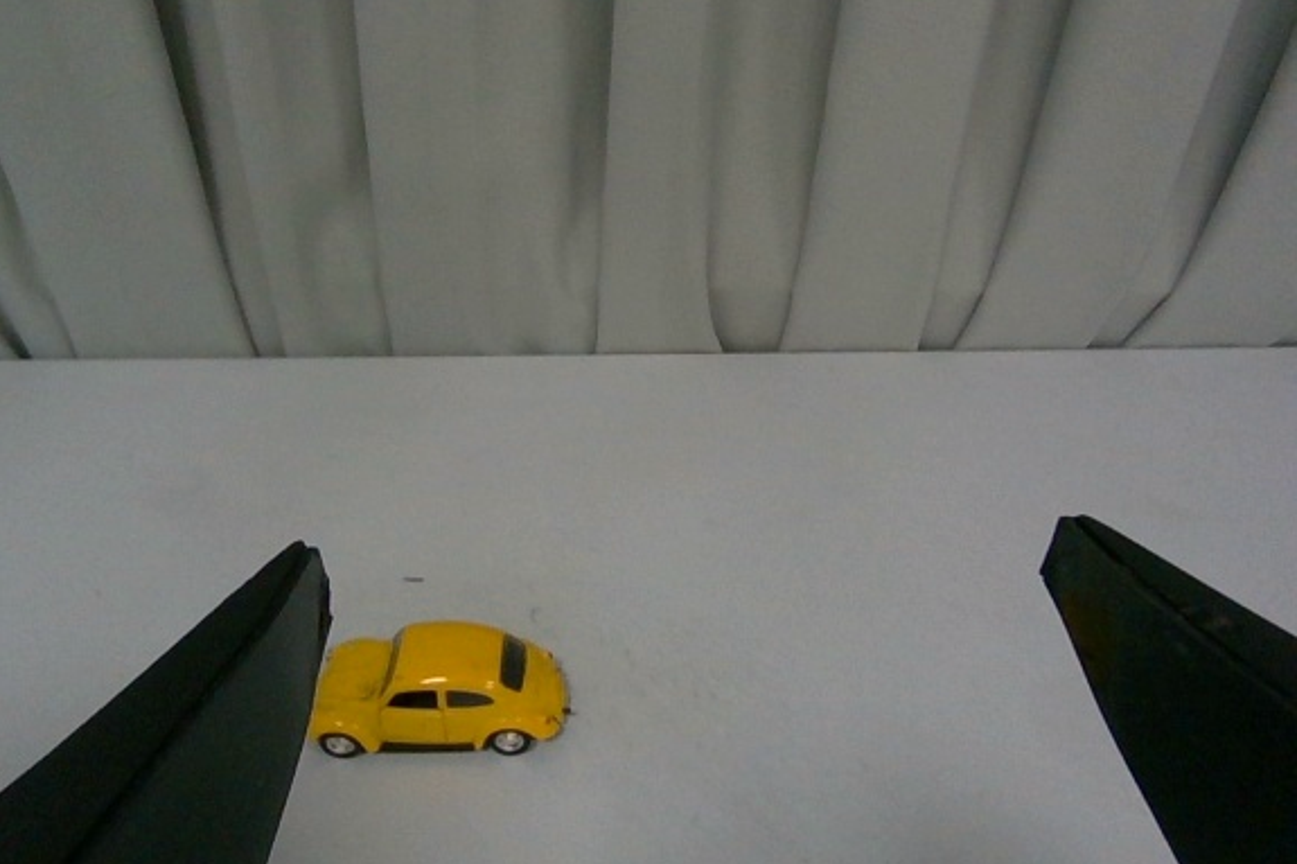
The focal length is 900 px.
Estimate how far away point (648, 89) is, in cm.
46.8
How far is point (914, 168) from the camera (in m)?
0.496
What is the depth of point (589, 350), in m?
0.603
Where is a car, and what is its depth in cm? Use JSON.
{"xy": [443, 691], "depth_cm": 31.4}
